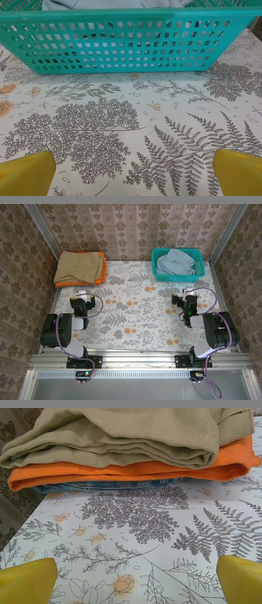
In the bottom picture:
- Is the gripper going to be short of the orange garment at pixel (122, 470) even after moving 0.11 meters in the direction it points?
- Yes.
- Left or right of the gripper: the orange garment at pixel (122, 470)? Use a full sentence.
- To grasp the orange garment at pixel (122, 470), the jaws have to slide left.
